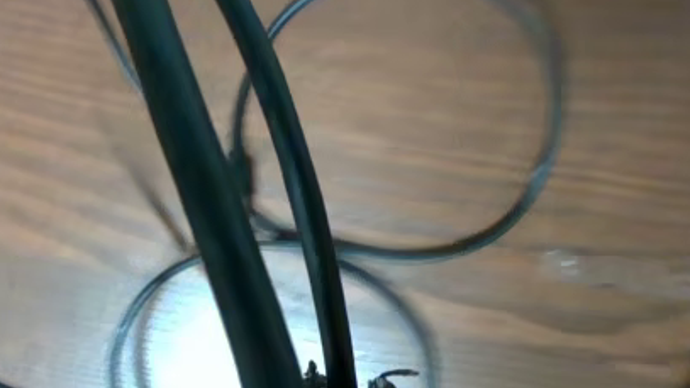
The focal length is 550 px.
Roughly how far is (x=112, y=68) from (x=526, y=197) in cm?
20.4

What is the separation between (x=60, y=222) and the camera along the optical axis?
0.276m

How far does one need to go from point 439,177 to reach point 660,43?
0.357ft

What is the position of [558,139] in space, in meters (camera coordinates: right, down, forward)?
(0.095, -0.024, 0.248)

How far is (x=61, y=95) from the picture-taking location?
0.887ft

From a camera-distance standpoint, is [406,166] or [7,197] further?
[7,197]

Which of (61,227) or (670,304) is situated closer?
(670,304)

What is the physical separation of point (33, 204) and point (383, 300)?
0.603ft

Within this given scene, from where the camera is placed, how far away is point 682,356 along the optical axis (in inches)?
9.80

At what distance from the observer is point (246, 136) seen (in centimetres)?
26.2

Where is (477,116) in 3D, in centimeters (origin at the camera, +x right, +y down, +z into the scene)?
(5.9, -3.5, 25.1)

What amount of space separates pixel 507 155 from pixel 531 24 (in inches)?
2.24

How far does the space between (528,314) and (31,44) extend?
0.271m

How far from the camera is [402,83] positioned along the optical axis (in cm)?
25.3

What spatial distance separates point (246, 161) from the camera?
0.263 meters

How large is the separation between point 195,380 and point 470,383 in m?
0.138

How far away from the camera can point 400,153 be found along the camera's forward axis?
0.255m

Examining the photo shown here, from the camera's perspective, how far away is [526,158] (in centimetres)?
25.0

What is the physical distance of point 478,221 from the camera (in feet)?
0.834

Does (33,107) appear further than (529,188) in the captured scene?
Yes

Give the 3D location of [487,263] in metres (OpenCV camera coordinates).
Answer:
(0.066, 0.033, 0.255)
